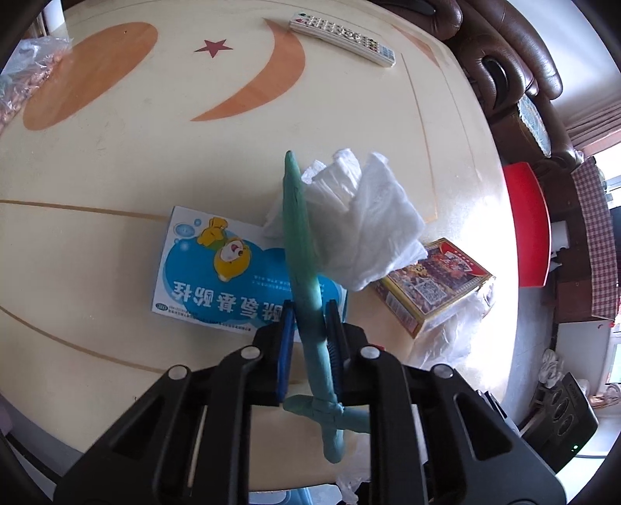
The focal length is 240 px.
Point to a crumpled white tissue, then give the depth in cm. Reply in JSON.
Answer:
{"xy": [361, 218], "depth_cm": 10.7}

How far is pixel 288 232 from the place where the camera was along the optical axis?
107mm

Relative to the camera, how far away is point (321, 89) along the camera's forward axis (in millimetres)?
193

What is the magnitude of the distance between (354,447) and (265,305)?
0.155 m

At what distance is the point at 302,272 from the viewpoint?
0.351ft

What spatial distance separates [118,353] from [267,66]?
0.890 ft

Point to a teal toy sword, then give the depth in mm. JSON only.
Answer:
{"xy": [298, 232], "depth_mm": 106}

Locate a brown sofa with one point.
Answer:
[505,58]

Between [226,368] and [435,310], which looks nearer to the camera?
[226,368]

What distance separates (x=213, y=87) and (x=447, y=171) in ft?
0.849

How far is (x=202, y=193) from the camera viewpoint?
0.146 metres

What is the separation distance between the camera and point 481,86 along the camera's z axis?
73.3cm

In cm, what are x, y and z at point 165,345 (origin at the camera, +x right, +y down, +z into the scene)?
(-9.2, 6.1, 12.3)

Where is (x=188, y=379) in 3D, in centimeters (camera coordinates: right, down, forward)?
(-4.0, 4.2, 6.2)

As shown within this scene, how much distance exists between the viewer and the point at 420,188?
0.211 m

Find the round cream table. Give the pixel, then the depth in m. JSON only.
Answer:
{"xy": [117, 175], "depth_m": 0.125}

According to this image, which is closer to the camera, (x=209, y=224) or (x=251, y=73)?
(x=209, y=224)

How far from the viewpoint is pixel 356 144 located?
0.193 meters

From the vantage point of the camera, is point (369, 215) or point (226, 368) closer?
point (226, 368)

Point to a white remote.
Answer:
(341, 37)

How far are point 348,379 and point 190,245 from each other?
0.103m

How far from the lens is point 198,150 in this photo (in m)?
0.148
